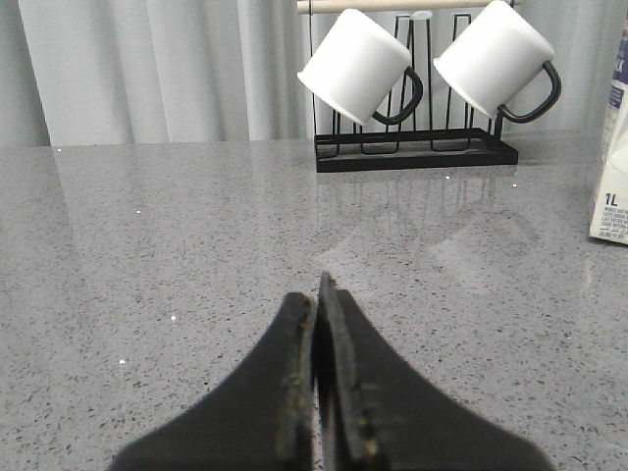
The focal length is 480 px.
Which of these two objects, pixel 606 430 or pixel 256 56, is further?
pixel 256 56

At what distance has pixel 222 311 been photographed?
0.29 metres

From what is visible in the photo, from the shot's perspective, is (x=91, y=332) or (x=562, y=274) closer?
(x=91, y=332)

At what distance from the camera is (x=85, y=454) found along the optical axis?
198 millimetres

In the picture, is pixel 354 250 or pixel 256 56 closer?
pixel 354 250

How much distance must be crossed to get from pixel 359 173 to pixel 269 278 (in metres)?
0.24

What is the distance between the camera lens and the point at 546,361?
0.784 ft

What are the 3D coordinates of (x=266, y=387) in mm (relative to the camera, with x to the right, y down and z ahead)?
(-7, 27, 74)

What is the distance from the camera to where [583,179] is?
491mm

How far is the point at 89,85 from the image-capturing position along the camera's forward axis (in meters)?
0.68

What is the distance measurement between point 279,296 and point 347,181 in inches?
9.32

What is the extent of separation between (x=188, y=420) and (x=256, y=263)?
0.28m

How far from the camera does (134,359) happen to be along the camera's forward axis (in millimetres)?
253

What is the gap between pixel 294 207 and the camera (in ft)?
1.48

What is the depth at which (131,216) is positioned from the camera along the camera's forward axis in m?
0.45

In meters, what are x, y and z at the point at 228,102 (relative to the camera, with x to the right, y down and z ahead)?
(-0.127, -0.162, 0.703)

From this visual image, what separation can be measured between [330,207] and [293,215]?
0.04 meters

